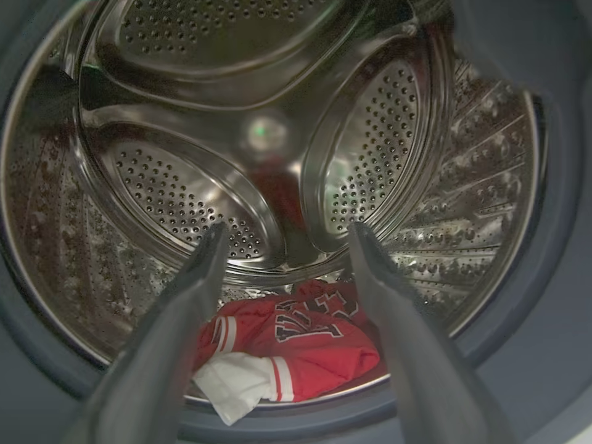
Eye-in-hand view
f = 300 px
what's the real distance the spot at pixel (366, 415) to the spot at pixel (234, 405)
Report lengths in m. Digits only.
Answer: 0.109
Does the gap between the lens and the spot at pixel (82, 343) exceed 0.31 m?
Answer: no
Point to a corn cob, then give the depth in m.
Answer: not in frame
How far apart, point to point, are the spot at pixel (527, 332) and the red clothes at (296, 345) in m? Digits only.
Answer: 0.185
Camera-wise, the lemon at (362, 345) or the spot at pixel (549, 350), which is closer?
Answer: can't see any lemon
